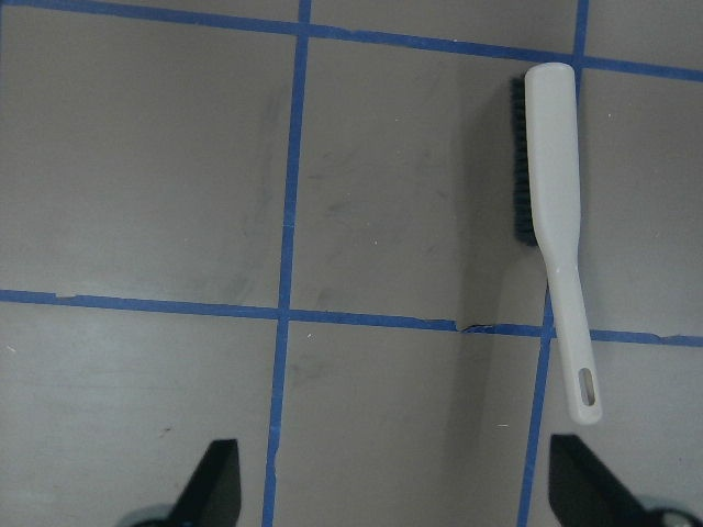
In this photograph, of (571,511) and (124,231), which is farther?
(124,231)

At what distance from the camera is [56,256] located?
41.9 centimetres

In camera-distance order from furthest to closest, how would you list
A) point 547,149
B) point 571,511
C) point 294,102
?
point 294,102 > point 547,149 > point 571,511

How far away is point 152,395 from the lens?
1.439 ft

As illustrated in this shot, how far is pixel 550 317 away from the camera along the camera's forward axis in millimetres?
459

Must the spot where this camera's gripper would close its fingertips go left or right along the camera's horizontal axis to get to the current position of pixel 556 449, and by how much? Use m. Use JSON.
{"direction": "right", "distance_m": 0.044}

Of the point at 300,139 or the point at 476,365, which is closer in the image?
the point at 300,139

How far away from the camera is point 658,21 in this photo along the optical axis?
1.432 feet

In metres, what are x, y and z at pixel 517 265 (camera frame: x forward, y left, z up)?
(0.451, -0.142, -0.005)

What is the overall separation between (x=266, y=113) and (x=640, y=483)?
1.599 feet

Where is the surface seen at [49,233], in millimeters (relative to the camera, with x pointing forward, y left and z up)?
(417, 254, 22)

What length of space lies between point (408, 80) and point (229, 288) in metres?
0.232

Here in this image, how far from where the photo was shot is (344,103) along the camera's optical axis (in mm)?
424

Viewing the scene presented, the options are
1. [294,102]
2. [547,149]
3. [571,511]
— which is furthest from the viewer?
[294,102]

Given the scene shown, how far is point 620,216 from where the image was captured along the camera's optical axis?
45.3 cm

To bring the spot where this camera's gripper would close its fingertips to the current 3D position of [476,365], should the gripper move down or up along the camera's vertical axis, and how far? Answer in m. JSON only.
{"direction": "down", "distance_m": 0.035}

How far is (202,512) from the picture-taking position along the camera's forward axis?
0.360ft

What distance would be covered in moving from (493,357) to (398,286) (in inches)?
4.33

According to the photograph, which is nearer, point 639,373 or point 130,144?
point 130,144

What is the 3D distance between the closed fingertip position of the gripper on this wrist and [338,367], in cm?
29.3

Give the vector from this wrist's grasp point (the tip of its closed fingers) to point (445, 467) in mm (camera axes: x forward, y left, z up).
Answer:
(307, -69, -131)

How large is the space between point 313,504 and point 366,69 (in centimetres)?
38.6

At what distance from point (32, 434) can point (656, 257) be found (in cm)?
57.2

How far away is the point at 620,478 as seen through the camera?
482 millimetres

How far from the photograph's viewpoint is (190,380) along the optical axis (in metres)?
0.440

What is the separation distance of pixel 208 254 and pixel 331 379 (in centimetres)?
15.2

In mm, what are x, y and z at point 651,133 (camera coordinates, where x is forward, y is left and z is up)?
(447, -259, 112)
